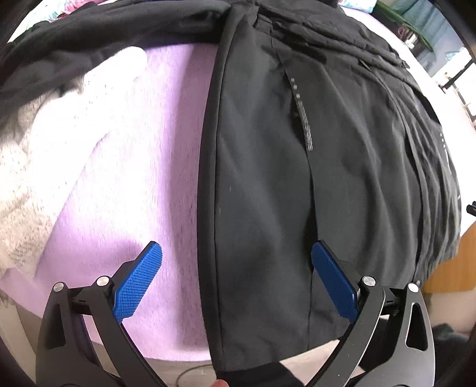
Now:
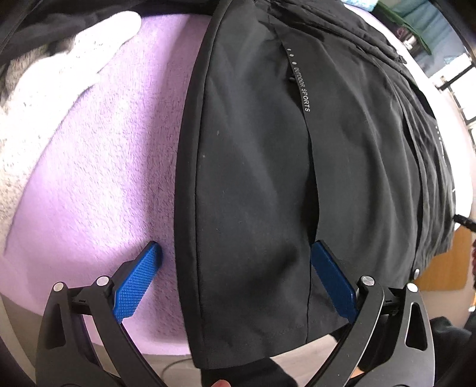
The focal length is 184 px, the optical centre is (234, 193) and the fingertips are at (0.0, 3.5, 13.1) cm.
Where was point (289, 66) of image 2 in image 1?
[292, 100]
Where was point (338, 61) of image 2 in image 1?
[340, 86]
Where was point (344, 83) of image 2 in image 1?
[346, 113]
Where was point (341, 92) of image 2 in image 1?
[343, 123]
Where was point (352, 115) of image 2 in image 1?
[353, 147]
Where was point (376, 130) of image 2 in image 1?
[376, 155]
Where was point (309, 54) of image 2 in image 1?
[312, 83]
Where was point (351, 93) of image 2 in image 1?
[353, 123]
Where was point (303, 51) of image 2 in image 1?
[306, 80]
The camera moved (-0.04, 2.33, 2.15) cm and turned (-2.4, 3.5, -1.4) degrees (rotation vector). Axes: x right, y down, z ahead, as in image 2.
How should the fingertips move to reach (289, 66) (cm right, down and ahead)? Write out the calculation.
In image 1: (292, 100)
Lens distortion: too large to triangulate
Depth by eye ≈ 14.3 cm
Right of the camera ≈ 5.3 cm
Down from the camera ≈ -12.4 cm
Offset = (right, down, depth) - fingertips = (5.3, -12.4, 14.3) - (0.0, 3.5, 13.1) = (5.3, -15.9, 1.2) cm
Is that point where the fingertips would close? no
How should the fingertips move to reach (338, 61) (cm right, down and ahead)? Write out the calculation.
In image 1: (340, 86)
Lens distortion: too large to triangulate
Depth by eye ≈ 15.4 cm
Right of the camera ≈ 12.6 cm
Down from the camera ≈ -16.1 cm
Offset = (right, down, depth) - fingertips = (12.6, -16.1, 15.4) - (0.0, 3.5, 13.1) = (12.6, -19.6, 2.3) cm
Is that point where the fingertips would close? no
